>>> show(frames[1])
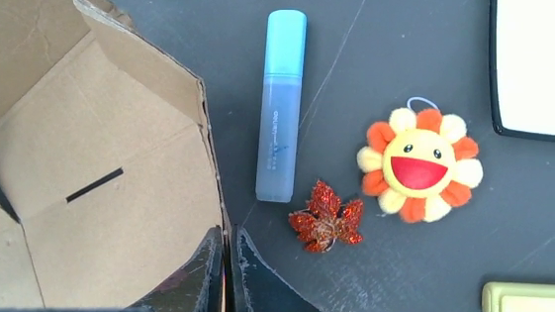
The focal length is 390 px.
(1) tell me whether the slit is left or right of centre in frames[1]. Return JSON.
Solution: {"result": "left"}
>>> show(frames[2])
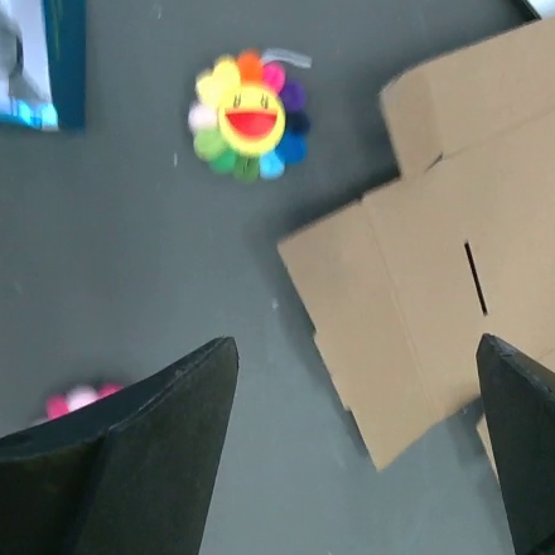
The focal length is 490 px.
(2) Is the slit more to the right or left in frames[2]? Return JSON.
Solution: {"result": "right"}
